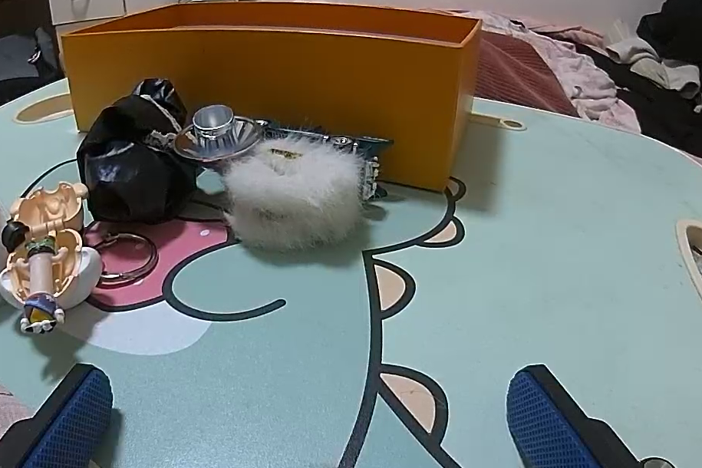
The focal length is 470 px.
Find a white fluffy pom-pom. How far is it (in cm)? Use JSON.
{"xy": [294, 194], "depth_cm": 16.1}
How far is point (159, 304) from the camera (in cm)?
14.7
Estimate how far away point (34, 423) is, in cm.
7.8
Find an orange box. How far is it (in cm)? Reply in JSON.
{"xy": [341, 69], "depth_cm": 19.5}
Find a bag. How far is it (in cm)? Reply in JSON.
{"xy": [136, 183], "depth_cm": 16.5}
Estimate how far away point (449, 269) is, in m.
0.162
